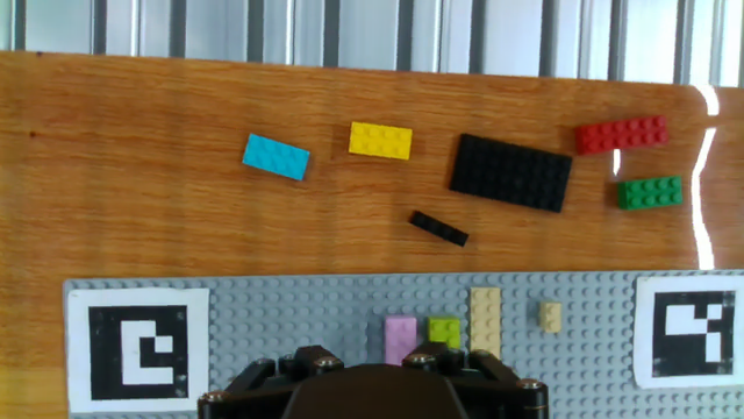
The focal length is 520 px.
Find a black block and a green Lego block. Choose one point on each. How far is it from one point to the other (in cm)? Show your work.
Black block: pixel (513, 174), depth ≈ 28.8 cm
Green Lego block: pixel (644, 193), depth ≈ 29.0 cm
Offset across the image ≈ 7.3 cm
Depth offset = 29.0 − 28.8 = 0.2 cm
Distance = √(offset across the image² + depth offset²) = √(7.3² + 0.2²) = 7.3 cm
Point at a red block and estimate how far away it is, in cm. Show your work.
Pixel: (642, 132)
Edge pixels: (577, 141), (665, 129)
Size in the image = √((665 − 577)² + (141 − 129)²) = 89 px
Actual size ≈ 4.9 cm
Distance from the camera = focal length × actual size / size in the image = 520 × 4.9 / 89 = 28.6 cm
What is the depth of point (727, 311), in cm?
30.7
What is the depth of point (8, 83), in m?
0.268
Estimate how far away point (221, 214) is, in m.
0.281
